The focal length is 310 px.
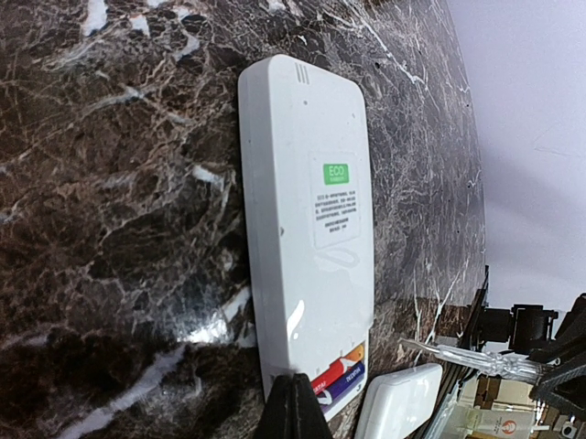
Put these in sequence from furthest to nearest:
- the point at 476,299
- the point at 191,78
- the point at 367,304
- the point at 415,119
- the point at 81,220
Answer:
the point at 476,299
the point at 415,119
the point at 367,304
the point at 191,78
the point at 81,220

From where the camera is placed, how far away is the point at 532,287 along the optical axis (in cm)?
56.8

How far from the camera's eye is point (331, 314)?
0.104 metres

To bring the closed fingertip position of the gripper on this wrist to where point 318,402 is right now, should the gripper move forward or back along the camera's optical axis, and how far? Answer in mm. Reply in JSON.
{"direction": "back", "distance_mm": 19}

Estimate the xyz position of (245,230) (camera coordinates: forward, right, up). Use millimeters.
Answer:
(98, -12, -3)

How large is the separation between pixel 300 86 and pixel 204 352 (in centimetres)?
8.5

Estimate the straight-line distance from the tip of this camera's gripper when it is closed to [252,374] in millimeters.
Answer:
15

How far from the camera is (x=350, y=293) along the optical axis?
11.1cm

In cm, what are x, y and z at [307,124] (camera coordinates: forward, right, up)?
(9.2, 0.7, 2.9)

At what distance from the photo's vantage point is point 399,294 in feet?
0.634

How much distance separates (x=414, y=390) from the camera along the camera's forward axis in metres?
0.175

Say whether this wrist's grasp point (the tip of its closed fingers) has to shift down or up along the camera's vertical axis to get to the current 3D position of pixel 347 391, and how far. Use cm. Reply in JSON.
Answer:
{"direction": "down", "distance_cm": 1.9}

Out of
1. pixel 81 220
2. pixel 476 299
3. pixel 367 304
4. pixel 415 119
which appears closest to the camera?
pixel 81 220

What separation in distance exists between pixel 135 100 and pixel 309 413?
9.1 centimetres

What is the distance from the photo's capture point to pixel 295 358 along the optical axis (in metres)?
0.092

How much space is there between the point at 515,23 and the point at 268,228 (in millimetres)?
805

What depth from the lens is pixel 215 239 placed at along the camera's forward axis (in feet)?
0.295

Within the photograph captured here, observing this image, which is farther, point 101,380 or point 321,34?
point 321,34

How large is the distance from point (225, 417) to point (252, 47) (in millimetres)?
128

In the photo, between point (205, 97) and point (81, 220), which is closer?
point (81, 220)

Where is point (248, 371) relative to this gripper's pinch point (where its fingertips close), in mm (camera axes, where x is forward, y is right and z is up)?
(5, -15, 3)

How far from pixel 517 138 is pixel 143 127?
0.740 metres

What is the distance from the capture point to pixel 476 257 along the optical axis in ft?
1.539

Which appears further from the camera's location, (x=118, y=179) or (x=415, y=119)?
(x=415, y=119)

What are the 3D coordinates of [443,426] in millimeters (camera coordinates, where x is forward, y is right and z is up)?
(350, 231, -301)

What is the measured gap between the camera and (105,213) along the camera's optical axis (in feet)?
0.216
